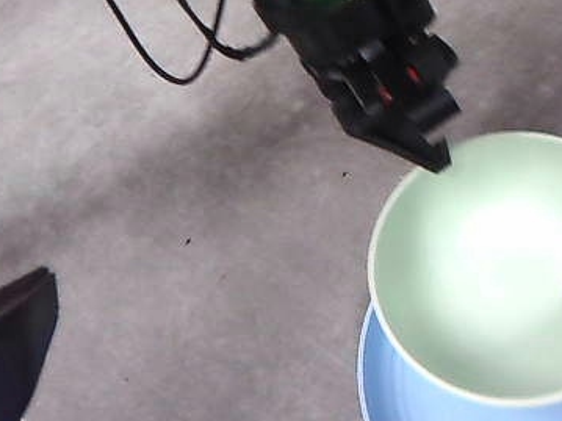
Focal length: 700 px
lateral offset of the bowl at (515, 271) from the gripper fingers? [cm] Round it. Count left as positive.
-10
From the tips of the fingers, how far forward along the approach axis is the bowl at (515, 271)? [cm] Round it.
21
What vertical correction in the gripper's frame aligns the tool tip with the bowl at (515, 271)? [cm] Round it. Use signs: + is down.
14
